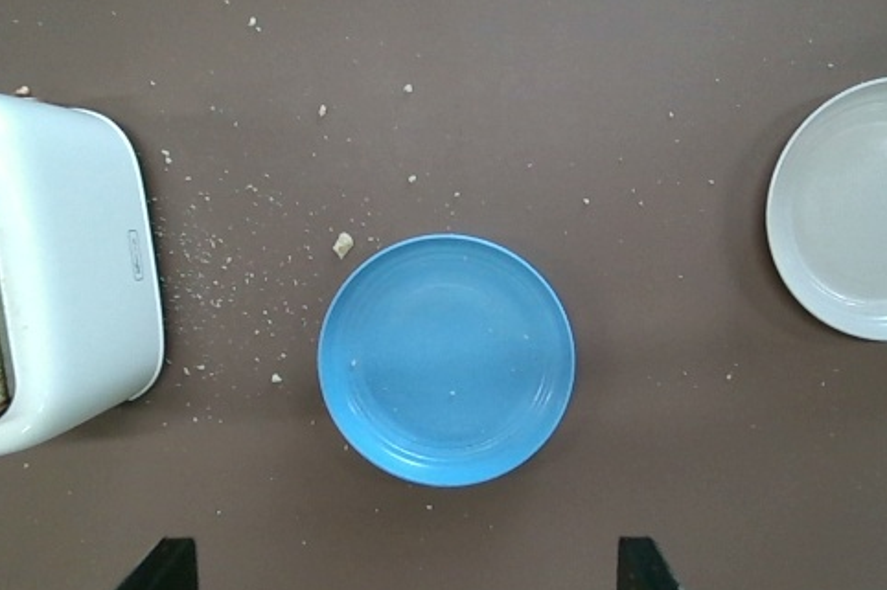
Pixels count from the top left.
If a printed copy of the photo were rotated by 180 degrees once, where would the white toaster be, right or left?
Right.
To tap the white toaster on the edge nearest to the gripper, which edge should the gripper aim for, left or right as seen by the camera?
Right.
